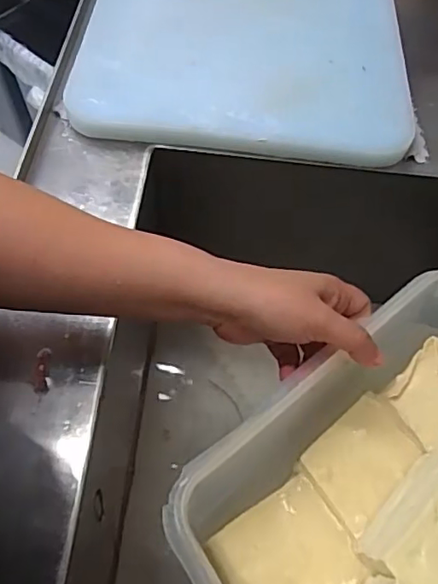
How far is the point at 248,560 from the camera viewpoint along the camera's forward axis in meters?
0.360

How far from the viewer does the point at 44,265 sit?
0.327m

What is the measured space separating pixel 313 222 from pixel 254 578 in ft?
1.257

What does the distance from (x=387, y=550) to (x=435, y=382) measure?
127 mm

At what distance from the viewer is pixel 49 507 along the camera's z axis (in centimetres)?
39.8

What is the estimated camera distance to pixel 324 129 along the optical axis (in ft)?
1.614

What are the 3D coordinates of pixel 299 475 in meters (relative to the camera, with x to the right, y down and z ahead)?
(0.052, 0.108, 0.387)

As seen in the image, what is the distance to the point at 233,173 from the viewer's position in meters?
0.577

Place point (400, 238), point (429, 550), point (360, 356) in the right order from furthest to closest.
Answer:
point (400, 238)
point (360, 356)
point (429, 550)

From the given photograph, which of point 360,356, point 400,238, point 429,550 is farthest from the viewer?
point 400,238

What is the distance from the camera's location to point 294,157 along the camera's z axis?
1.671 ft

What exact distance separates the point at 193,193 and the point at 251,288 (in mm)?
288

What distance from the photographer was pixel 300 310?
0.339 metres

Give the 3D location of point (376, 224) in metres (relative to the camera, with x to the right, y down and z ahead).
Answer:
(0.183, -0.085, 0.626)

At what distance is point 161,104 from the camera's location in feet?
1.653

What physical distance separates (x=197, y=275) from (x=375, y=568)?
0.187 meters

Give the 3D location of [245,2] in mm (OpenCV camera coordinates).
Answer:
(30, -325, 550)

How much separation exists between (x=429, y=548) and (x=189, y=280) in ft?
0.622

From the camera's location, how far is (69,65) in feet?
1.740

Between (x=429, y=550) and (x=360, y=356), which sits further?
(x=360, y=356)

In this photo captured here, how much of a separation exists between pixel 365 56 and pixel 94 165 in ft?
1.007

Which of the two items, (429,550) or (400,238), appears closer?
(429,550)
